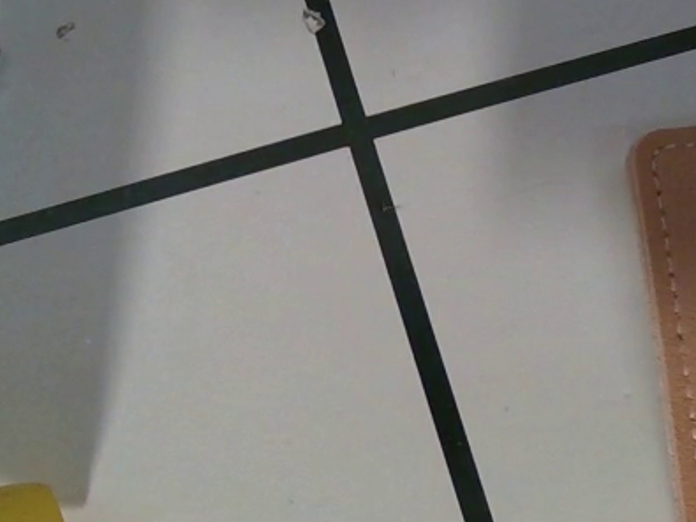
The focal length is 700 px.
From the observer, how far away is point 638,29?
11.2cm

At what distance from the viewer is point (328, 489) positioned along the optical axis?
0.100 metres

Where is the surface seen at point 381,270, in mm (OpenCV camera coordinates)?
(5, 1, 106)

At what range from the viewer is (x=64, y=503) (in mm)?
102

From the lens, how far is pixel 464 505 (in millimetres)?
98

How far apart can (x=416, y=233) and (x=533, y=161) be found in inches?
0.86

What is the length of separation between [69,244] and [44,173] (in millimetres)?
13

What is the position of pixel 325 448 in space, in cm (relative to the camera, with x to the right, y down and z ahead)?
(-0.3, 2.7, 10.1)

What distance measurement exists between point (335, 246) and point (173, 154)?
0.030 meters

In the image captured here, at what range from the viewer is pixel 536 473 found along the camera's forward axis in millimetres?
99

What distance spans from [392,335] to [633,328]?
0.036 meters

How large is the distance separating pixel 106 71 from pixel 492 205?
6.6 centimetres

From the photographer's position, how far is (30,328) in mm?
108

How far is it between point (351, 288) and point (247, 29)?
0.154ft

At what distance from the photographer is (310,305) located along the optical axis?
10.6cm

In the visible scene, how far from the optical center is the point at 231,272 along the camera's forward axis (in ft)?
0.354

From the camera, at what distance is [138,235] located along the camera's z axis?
0.110 meters

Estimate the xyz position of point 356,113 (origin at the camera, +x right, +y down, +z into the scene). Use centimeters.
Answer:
(0.2, -2.4, 11.2)
